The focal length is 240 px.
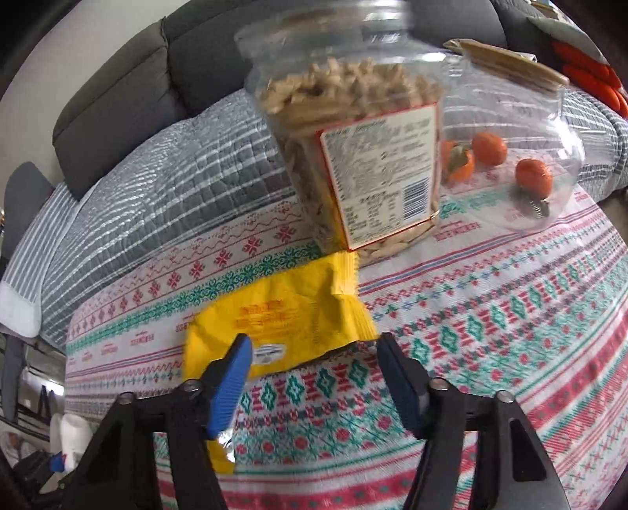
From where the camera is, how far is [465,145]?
0.529 ft

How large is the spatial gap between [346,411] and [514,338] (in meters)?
0.104

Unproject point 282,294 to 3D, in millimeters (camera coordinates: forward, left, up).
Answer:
(141, 19, -11)

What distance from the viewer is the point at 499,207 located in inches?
5.83

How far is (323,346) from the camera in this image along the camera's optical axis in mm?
119

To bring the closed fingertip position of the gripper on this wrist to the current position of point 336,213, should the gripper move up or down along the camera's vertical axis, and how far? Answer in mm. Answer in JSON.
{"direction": "up", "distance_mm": 67}

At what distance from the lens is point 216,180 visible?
21.4cm

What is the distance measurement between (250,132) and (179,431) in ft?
0.850

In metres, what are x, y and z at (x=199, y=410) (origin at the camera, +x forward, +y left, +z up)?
(0.064, 0.038, -0.044)

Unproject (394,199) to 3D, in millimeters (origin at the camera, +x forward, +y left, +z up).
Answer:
(117, -41, 40)

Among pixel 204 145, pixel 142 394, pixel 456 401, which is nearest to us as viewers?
pixel 456 401

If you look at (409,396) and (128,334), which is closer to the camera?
(409,396)

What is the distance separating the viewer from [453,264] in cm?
13.7

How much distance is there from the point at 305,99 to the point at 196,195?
18.4cm

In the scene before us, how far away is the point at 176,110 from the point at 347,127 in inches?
27.94

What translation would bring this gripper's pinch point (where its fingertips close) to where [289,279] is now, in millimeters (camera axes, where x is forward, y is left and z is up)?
(13, 16, 34)

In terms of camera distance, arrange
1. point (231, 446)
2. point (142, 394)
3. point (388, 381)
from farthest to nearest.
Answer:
point (142, 394) > point (231, 446) > point (388, 381)

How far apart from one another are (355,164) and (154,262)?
22.3 cm

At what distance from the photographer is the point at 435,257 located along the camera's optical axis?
0.144 metres

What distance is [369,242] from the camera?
140 mm

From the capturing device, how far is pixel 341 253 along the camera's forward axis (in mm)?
140

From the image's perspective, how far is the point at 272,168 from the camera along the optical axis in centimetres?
20.8

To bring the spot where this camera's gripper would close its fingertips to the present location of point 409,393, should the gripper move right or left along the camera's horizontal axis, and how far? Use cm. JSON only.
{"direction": "right", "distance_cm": 3.1}

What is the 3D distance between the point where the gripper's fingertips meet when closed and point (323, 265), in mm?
43

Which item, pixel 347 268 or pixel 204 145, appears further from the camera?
pixel 204 145

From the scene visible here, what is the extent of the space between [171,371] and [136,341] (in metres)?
0.066

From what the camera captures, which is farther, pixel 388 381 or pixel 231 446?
pixel 231 446
